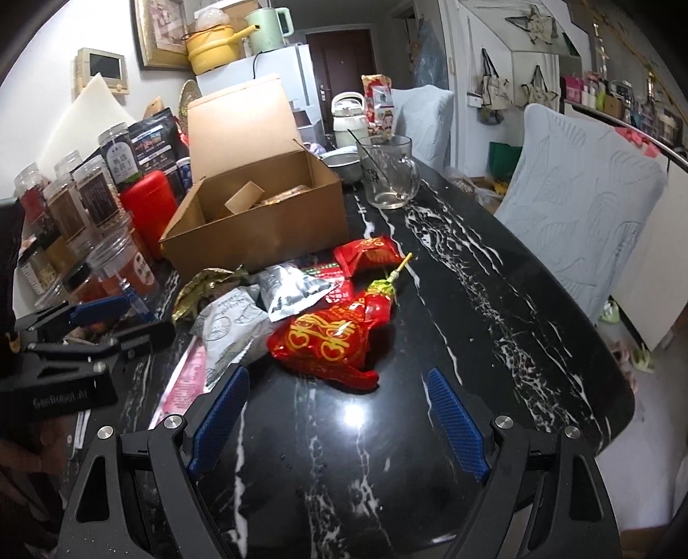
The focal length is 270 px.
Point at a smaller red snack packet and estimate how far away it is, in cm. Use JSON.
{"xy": [354, 257], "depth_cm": 28.5}
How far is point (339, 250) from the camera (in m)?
0.311
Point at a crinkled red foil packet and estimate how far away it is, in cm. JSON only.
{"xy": [323, 344], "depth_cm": 19.3}
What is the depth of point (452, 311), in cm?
24.2
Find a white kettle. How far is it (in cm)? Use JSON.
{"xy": [347, 105], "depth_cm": 60.7}
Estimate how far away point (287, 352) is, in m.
0.209
